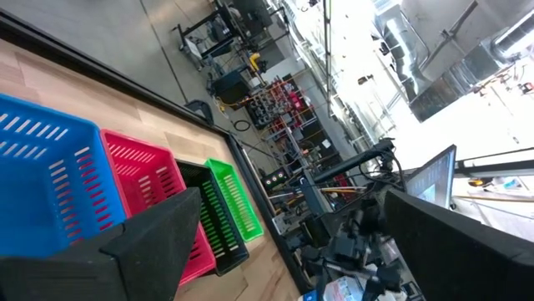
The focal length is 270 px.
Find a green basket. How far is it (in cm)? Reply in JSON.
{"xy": [245, 218], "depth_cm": 51.8}
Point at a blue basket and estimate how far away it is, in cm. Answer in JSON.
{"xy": [60, 199], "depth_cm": 23.5}
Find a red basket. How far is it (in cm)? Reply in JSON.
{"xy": [148, 180], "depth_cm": 33.9}
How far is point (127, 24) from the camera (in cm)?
193.5
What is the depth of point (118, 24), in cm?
180.3
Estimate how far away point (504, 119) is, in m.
1.986
